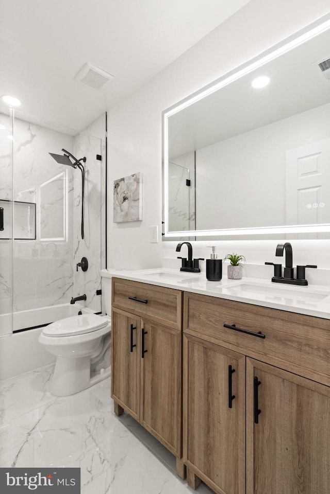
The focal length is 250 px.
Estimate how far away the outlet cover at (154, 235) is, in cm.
192.2
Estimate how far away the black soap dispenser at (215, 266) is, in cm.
127.4
